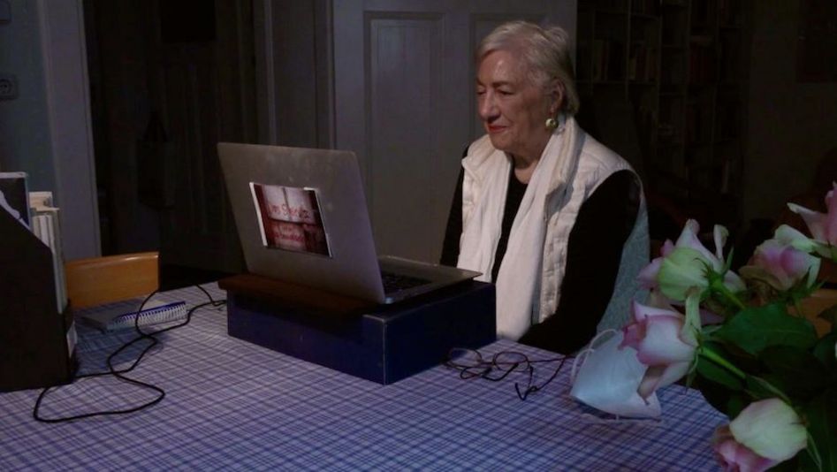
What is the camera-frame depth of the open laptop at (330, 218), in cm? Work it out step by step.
Edges: (234, 219), (476, 275)
True span across the line of sight ≈ 37.4 cm
Span in pixels = √((476 - 234)² + (275 - 219)²) = 248 px
Focal length ≈ 800 px
Distance = focal length · true span / span in pixels = 800 · 37.4 / 248 = 120.6 cm
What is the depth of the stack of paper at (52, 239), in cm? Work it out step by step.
Edges: (46, 190), (59, 312)
True span across the line of sight ≈ 18.0 cm
Span in pixels = √((59 - 46)² + (312 - 190)²) = 123 px
Distance = focal length · true span / span in pixels = 800 · 18.0 / 123 = 117.1 cm
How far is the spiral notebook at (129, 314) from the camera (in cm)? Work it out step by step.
Edges: (82, 323), (186, 303)
True span across the line of sight ≈ 19.1 cm
Span in pixels = √((186 - 82)² + (323 - 303)²) = 106 px
Distance = focal length · true span / span in pixels = 800 · 19.1 / 106 = 144.2 cm
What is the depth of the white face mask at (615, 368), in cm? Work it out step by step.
Edges: (569, 393), (655, 393)
True span across the line of sight ≈ 10.8 cm
Span in pixels = 655 - 569 = 86 px
Distance = focal length · true span / span in pixels = 800 · 10.8 / 86 = 100.5 cm
